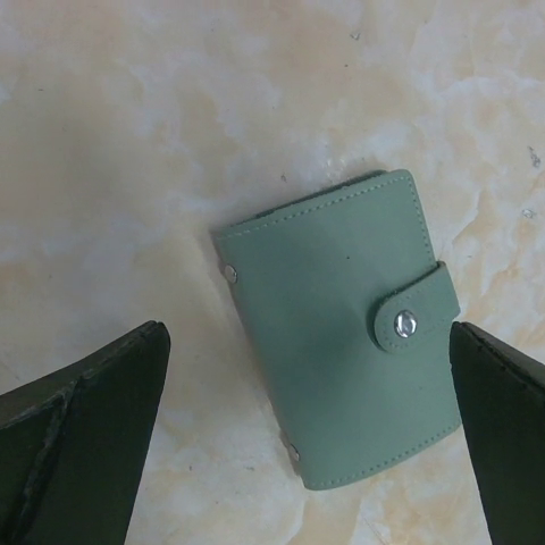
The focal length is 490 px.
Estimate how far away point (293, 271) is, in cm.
16.8
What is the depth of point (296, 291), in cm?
17.0
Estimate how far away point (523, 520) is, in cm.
9.7
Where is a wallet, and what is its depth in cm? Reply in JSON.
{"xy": [341, 286], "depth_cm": 17.4}
